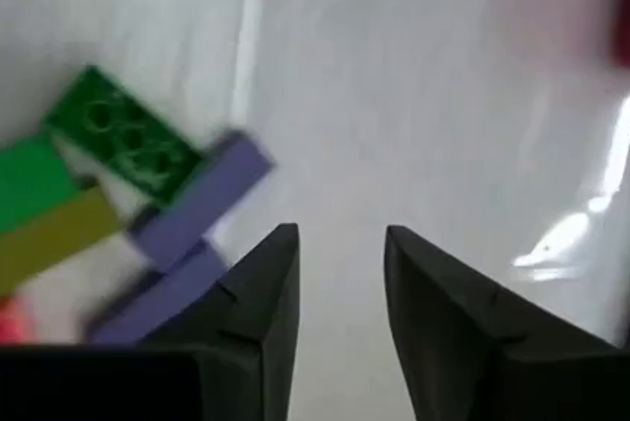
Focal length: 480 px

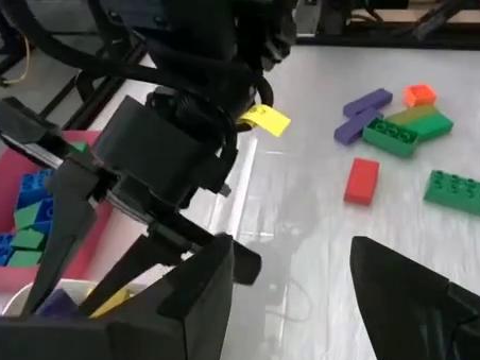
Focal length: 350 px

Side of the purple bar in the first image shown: left.
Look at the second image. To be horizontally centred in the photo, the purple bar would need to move left.
